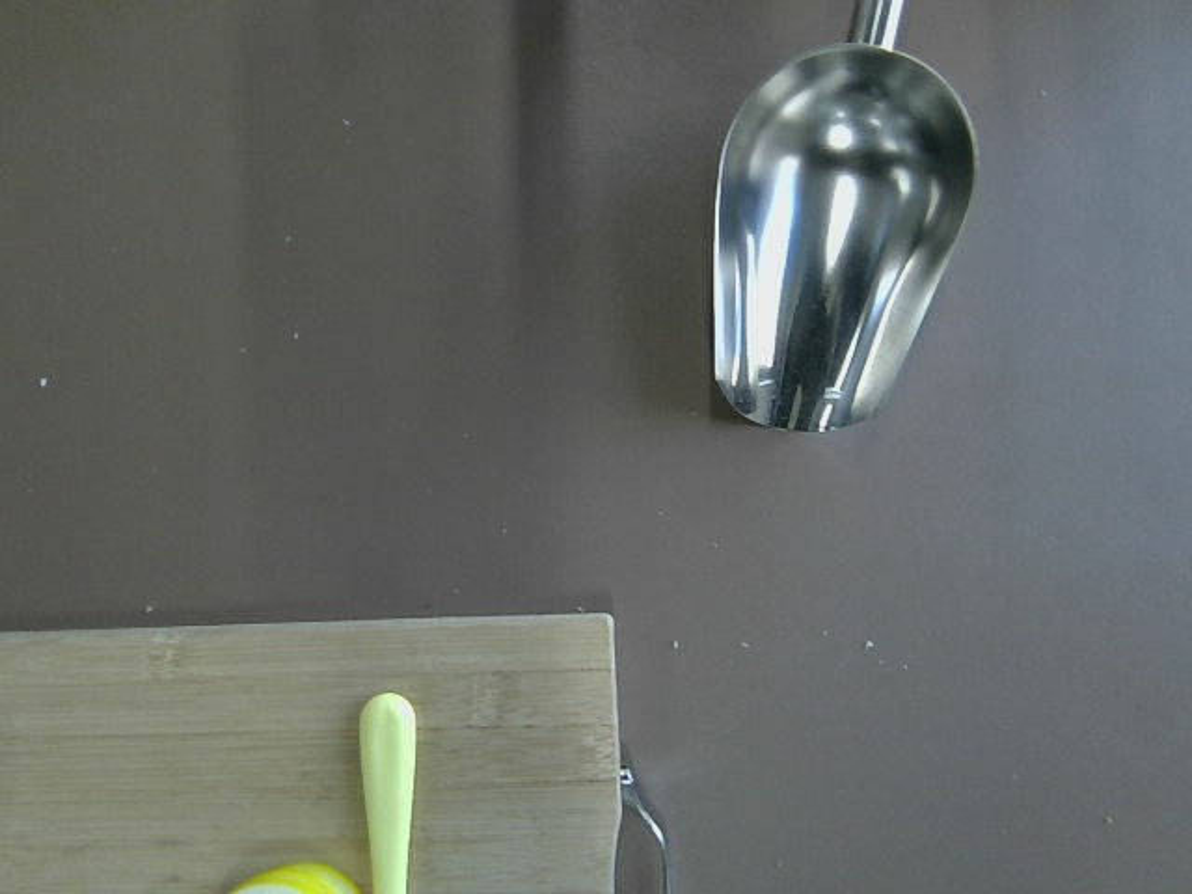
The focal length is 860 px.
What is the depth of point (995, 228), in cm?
36.7
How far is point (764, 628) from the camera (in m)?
0.364
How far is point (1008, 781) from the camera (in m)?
0.358
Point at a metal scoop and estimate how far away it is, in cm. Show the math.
Pixel: (850, 149)
Opposite edges: (756, 419), (895, 42)
Apparent size = sqrt((895 - 756)^2 + (419 - 42)^2) = 402 px
Real size: about 15.3 cm
Distance = focal length * real size / apparent size = 860 * 15.3 / 402 = 32.7 cm
